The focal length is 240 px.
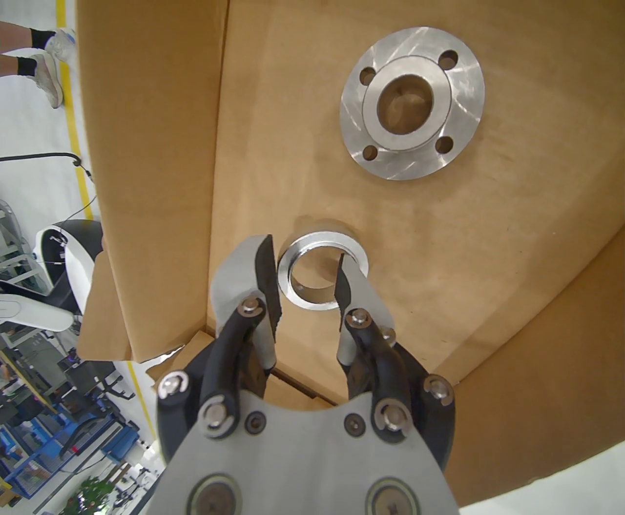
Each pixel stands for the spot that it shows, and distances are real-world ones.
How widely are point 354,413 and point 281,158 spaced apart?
0.396ft

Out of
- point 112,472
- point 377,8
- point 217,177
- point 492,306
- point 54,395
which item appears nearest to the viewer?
point 377,8

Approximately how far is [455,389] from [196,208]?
20.8 cm

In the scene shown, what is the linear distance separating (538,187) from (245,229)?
0.502 ft

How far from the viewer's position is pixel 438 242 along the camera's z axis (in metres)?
0.113

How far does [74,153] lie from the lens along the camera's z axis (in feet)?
4.238

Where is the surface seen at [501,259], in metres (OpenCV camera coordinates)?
(0.091, -0.001, 0.105)

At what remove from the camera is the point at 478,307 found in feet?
0.387

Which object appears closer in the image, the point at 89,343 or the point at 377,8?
the point at 377,8

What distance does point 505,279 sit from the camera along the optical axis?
0.352 feet

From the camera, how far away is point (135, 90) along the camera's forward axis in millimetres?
100

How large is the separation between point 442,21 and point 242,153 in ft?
0.356

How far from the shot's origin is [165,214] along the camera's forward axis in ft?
0.470

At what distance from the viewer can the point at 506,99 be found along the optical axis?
8.1cm

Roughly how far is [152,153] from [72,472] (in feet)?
18.298

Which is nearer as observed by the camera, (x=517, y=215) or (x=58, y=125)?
(x=517, y=215)

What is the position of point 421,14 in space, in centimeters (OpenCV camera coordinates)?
(4.4, -9.3, 8.0)

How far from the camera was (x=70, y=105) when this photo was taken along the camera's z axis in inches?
44.76

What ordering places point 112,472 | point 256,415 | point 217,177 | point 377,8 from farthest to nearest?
point 112,472 → point 217,177 → point 377,8 → point 256,415

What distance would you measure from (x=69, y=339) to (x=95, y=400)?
0.870m

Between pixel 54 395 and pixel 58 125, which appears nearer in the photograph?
pixel 58 125

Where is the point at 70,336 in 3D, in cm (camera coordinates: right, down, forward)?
(-305.4, 99.1, 284.6)

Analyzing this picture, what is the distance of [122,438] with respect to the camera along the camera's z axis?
11.471ft
